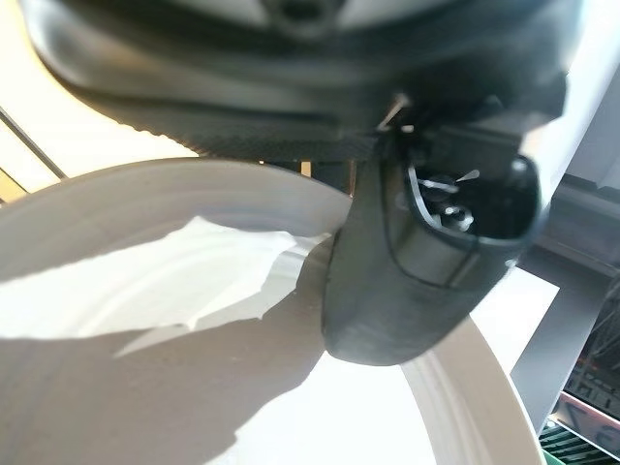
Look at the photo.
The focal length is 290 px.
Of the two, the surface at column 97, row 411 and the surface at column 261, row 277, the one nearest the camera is the surface at column 97, row 411.
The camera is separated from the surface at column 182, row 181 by 0.088 m.
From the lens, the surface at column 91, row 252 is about 0.083 m away.
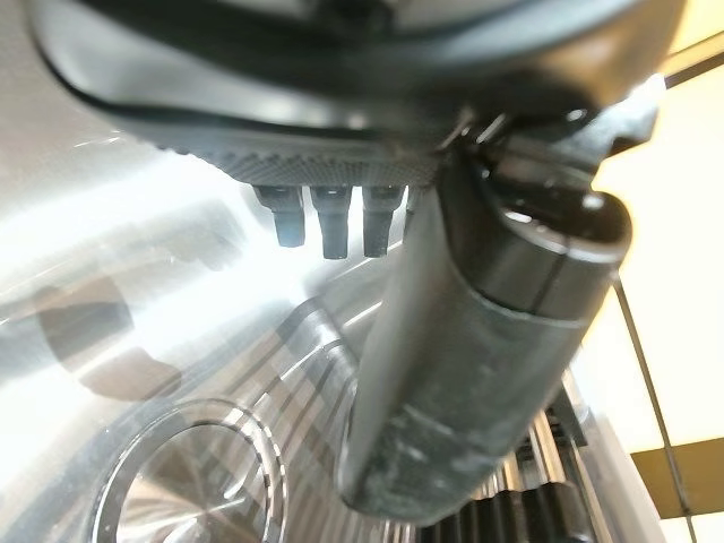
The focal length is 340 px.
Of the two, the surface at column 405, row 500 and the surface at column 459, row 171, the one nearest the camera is the surface at column 459, row 171.
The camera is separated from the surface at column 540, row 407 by 0.058 m.
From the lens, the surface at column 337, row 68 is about 0.045 m away.
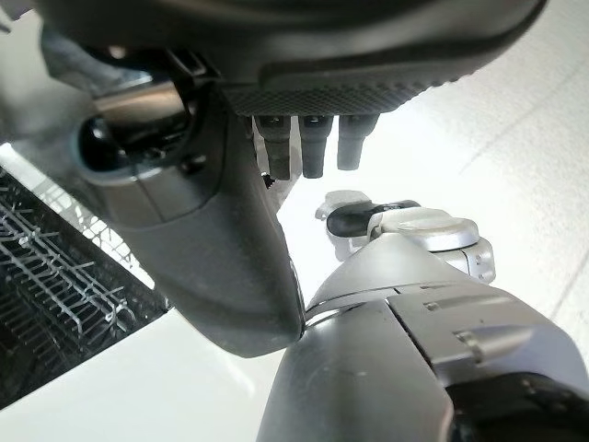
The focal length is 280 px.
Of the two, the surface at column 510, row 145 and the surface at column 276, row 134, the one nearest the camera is the surface at column 276, row 134.
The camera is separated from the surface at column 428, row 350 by 0.079 m.
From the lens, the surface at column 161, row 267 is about 0.061 m away.
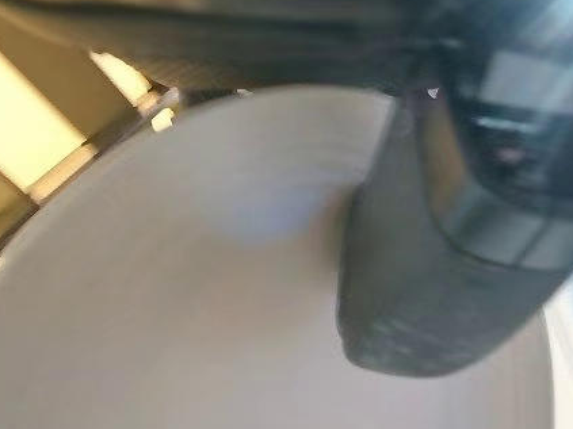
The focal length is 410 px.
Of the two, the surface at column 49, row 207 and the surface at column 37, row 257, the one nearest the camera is the surface at column 37, row 257.
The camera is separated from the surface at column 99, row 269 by 0.108 m.
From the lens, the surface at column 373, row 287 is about 0.100 m away.
